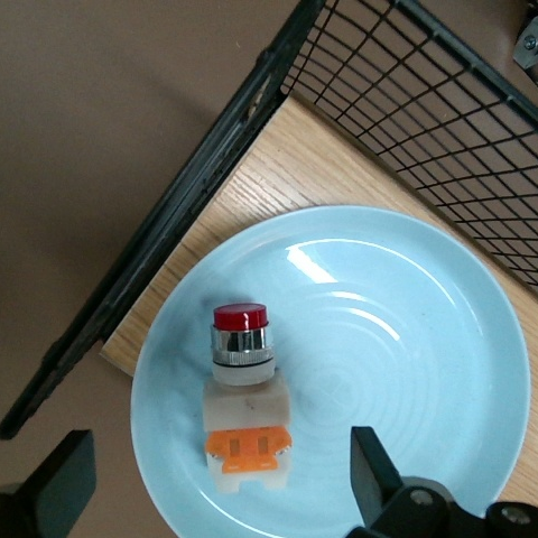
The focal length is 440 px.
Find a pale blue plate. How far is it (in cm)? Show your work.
Location: (417, 371)
Edge pixels: (135, 372), (529, 372)
Apparent size = 529 - 135 = 394 px
True size ≈ 18.0 cm
Distance from the camera = focal length * true size / apparent size = 440 * 18.0 / 394 = 20.1 cm
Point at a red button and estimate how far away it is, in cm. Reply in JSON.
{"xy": [243, 392], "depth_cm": 17.9}
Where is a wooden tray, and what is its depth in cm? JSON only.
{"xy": [266, 168], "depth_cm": 20.3}
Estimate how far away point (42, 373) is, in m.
0.113
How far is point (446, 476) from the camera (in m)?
0.221
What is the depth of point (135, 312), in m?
0.204
